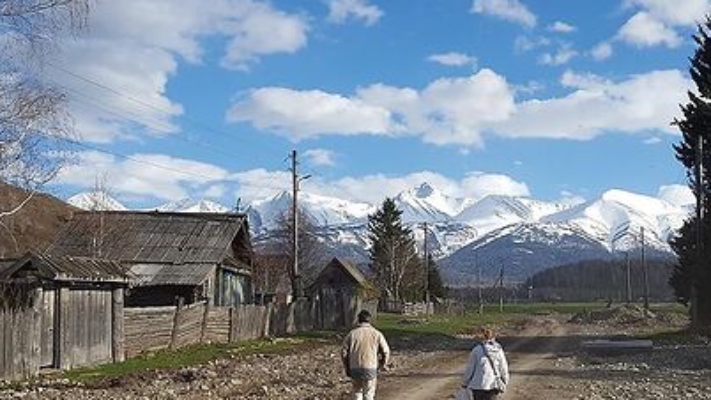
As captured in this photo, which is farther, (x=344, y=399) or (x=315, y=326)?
(x=315, y=326)

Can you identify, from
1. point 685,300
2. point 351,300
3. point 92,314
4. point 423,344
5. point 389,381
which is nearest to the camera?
point 389,381

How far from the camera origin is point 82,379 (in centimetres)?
2111

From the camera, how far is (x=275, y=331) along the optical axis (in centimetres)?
4140

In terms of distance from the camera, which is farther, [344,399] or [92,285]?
[92,285]

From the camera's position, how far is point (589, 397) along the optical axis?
17786 millimetres

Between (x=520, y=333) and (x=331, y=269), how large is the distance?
3189 cm

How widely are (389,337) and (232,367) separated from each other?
17.0 meters

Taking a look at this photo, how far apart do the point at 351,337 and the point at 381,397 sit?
4628mm

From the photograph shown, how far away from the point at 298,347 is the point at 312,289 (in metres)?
44.5

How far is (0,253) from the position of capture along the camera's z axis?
58767 millimetres

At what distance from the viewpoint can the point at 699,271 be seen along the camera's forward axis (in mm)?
37151

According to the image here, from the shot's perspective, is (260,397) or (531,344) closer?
(260,397)

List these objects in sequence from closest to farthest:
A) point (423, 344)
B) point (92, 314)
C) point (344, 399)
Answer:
1. point (344, 399)
2. point (92, 314)
3. point (423, 344)

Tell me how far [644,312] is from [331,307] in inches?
1168

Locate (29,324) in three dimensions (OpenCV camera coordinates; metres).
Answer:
(-7.48, 2.88, 21.36)

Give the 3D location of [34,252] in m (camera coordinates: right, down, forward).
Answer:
(-8.89, 1.47, 25.92)

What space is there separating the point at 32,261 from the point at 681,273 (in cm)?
2908

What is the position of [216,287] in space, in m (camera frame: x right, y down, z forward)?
(-6.70, 4.27, 44.42)

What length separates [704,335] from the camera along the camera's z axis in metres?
37.1

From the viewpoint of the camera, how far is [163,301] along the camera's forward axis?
41.3m

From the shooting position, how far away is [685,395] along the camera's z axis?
17.8 m

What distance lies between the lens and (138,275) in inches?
1596
